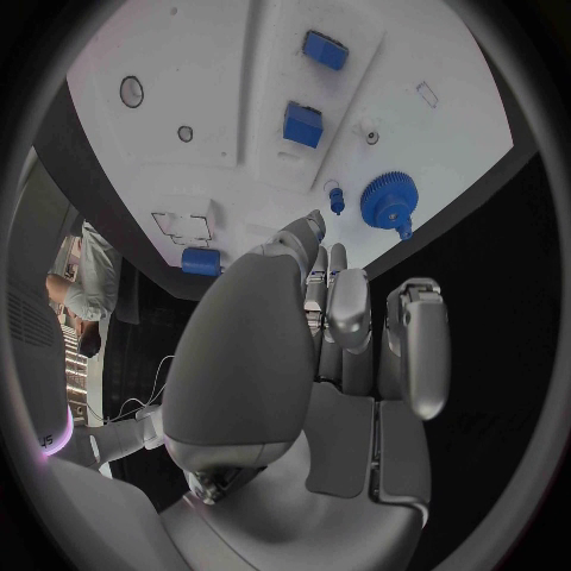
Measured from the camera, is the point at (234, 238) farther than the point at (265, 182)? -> Yes.
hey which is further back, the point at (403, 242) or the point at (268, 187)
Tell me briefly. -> Farther: the point at (403, 242)
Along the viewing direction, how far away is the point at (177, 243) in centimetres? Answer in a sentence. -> It's about 20.1 cm away.
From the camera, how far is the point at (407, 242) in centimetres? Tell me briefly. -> Roughly 22.2 cm.
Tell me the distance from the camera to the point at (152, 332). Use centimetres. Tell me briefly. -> Roughly 118.2 cm from the viewpoint.
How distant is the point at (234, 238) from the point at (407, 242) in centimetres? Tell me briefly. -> approx 26.7 cm
